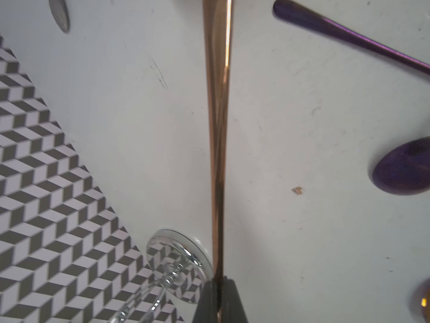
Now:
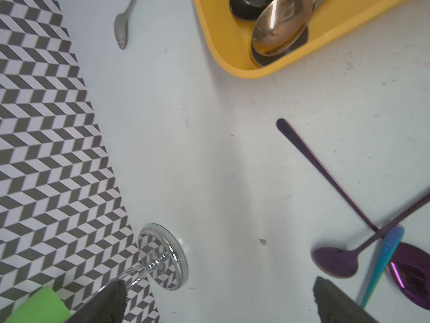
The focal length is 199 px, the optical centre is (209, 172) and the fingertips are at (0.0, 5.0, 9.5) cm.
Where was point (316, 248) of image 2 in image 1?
[375, 163]
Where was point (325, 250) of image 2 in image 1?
[390, 162]
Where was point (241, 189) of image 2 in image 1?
[249, 133]
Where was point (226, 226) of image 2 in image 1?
[244, 194]
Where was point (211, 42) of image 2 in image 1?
out of view
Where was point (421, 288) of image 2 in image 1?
out of view
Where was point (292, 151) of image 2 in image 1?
[305, 40]
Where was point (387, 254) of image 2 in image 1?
out of view
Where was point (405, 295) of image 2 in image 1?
out of view
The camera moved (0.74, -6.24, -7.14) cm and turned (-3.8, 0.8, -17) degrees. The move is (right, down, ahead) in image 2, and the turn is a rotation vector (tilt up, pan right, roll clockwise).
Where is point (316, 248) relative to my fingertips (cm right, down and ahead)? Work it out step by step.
Match in image 1: (375, 163)
Lens distortion: small
Without the rotation = (375, 163) rotated by (3.8, -0.8, 17) degrees = (367, 198)
Shift in x = 367 - 316 = 51 px
Pixels from centre = 367 - 209 = 158 px
Depth = (focal length * move right - pixels from centre * move ahead) / shift = (199 * 0.74 - 158 * (-7.14)) / 51 = (147.26 - (-1128.12)) / 51 = 1275.38 / 51 = 25.0 cm
Right of the camera: about 13.2 cm
Down from the camera: about 8.8 cm
Offset = (right, down, depth) - fingertips = (13.2, 8.8, 25.0) - (0.0, 5.0, 9.5) = (13.2, 3.8, 15.5) cm
Would the fingertips close on that exact spot? no
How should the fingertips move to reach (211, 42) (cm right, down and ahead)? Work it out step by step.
Match in image 1: out of view, so can't triangulate
Estimated depth: about 16.6 cm
Right of the camera: about 0.1 cm
Down from the camera: about -10.2 cm
Offset = (right, down, depth) - fingertips = (0.1, -10.2, 16.6) - (0.0, 5.0, 9.5) = (0.1, -15.2, 7.1) cm
Would the fingertips close on that exact spot? no
